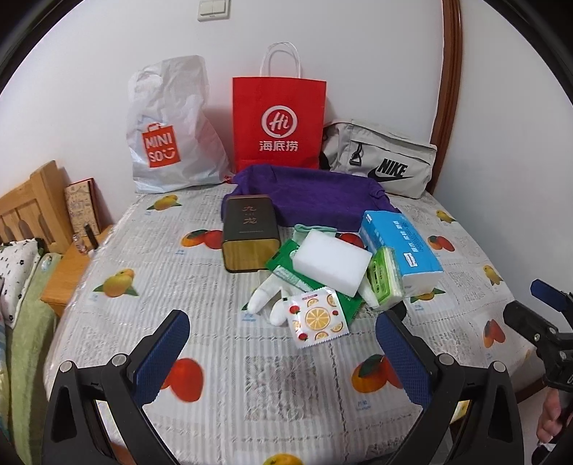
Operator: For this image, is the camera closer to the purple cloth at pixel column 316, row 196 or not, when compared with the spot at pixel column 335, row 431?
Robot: no
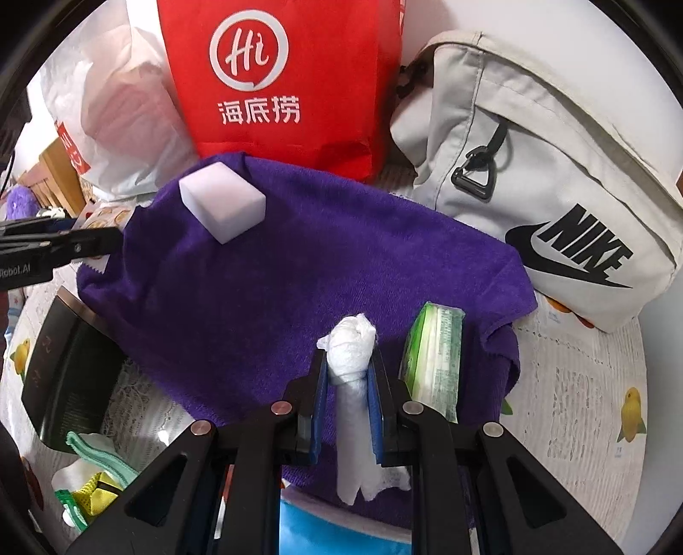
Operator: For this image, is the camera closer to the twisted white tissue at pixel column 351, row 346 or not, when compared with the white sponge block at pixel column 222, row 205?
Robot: yes
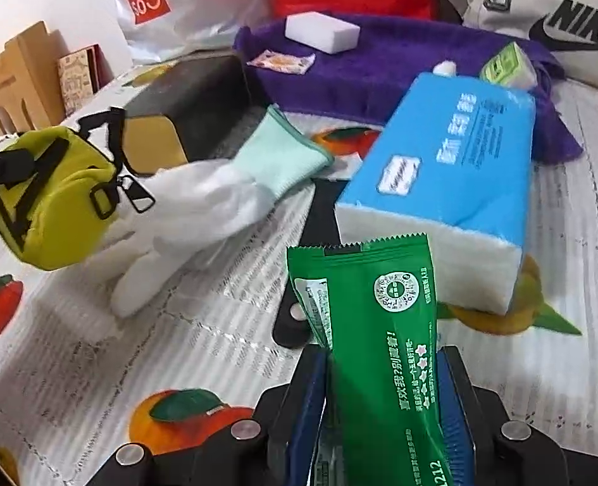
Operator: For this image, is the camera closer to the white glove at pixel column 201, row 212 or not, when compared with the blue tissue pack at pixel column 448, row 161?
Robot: no
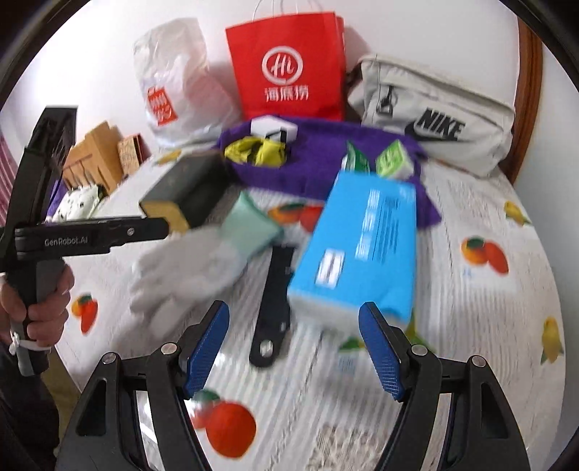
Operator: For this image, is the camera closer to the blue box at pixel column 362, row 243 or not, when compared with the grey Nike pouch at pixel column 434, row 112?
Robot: yes
